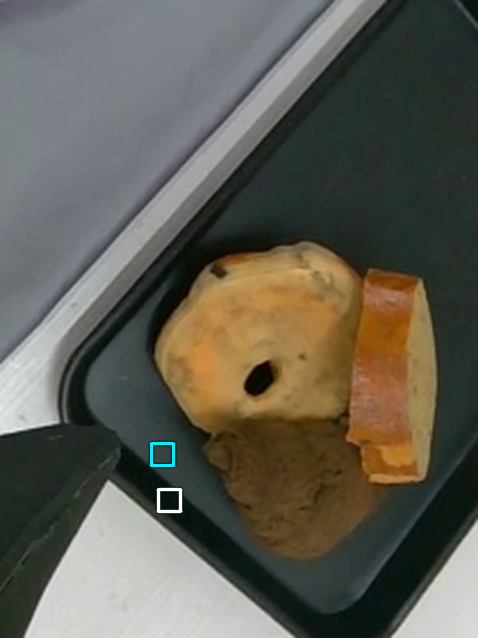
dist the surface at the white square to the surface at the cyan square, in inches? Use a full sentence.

Measured point to point, the surface at the white square and the surface at the cyan square are 0.9in apart.

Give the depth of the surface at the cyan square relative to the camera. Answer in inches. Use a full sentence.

The scene depth at the surface at the cyan square is 18.6in.

